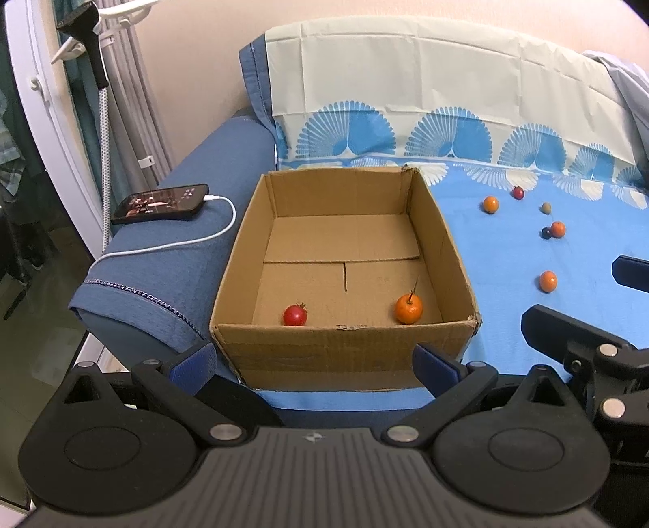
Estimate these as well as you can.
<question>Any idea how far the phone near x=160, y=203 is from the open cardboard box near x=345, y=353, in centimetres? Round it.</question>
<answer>I'd say 33 centimetres.</answer>
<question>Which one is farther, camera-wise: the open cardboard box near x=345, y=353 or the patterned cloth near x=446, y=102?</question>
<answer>I'd go with the patterned cloth.</answer>
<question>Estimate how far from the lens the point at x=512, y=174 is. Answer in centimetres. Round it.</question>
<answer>Around 70 centimetres.</answer>
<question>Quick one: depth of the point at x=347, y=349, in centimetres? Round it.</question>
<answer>The depth is 30 centimetres.</answer>
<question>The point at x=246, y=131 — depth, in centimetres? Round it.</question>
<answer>It's 67 centimetres away.</answer>
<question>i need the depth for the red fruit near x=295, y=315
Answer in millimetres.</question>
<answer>It's roughly 387 millimetres from the lens.</answer>
